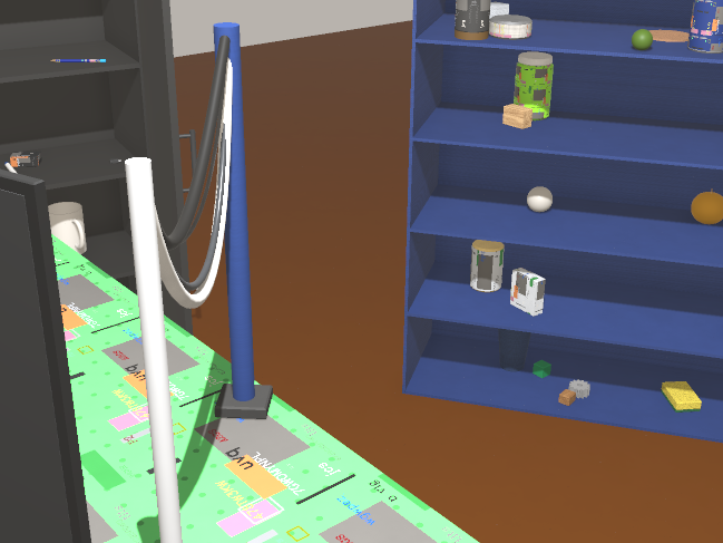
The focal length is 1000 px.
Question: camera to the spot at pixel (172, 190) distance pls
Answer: Roughly 6.4 feet.

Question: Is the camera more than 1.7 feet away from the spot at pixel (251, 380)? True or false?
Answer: True.

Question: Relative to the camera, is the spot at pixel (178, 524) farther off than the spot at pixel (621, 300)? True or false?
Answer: False.

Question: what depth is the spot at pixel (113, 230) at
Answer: Roughly 8.3 feet.

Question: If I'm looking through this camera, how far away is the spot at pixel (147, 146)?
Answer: Roughly 7.3 feet.

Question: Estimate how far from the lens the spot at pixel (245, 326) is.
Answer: Roughly 3.6 feet.

